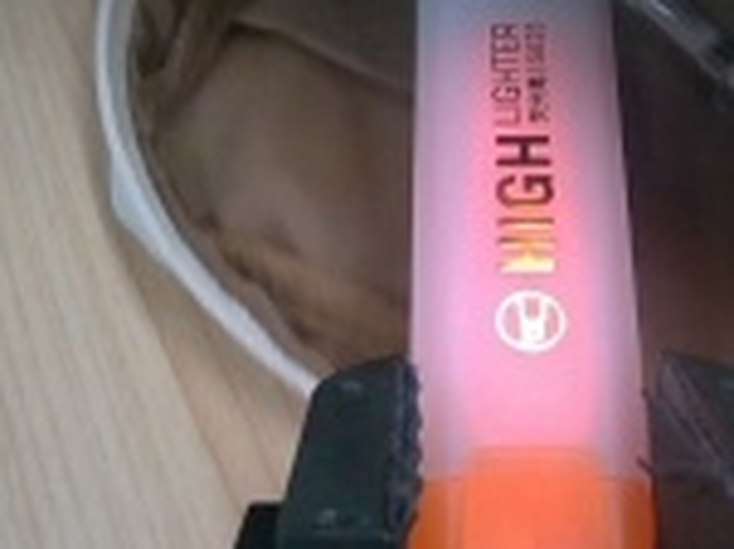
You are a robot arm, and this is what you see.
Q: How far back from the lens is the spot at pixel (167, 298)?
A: Somewhere near 16.2cm.
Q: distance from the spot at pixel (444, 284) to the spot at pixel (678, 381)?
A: Just about 2.2cm.
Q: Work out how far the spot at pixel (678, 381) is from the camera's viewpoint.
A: Approximately 9.0cm.
